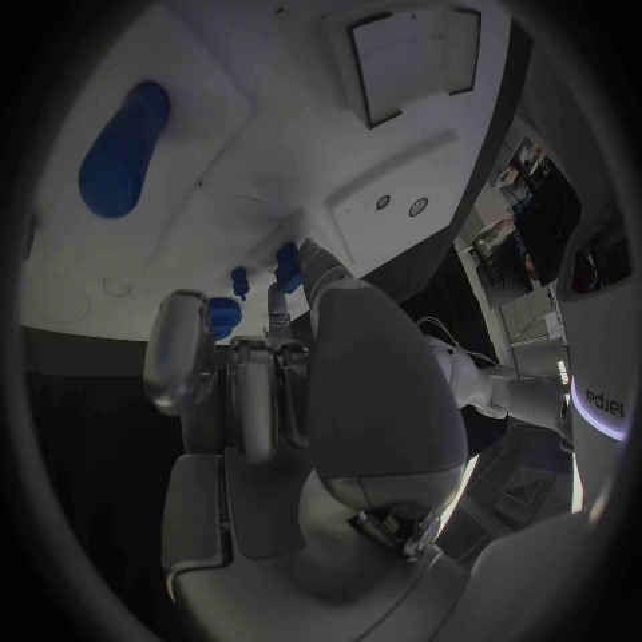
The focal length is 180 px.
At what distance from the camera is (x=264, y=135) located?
67 millimetres

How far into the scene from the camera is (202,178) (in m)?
0.070

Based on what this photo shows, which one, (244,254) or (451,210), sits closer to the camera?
(244,254)

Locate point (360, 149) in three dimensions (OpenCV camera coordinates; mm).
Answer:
(27, -86, 91)

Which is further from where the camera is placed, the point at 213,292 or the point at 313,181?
the point at 213,292

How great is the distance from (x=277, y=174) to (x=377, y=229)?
0.360ft

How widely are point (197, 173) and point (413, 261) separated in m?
0.344

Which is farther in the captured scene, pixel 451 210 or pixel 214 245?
pixel 451 210

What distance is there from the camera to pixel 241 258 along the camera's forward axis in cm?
13.5

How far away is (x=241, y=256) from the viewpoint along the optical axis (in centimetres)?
13.2

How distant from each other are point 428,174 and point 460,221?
0.195 metres

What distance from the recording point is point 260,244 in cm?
12.8

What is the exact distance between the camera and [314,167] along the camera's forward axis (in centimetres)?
9.4

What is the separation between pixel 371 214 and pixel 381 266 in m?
0.143

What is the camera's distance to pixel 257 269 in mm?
155

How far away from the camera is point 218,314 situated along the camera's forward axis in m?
0.163

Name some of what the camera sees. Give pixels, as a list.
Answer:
- board (240, 134)

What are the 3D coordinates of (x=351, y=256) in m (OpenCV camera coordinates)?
(0.038, -0.058, 0.195)
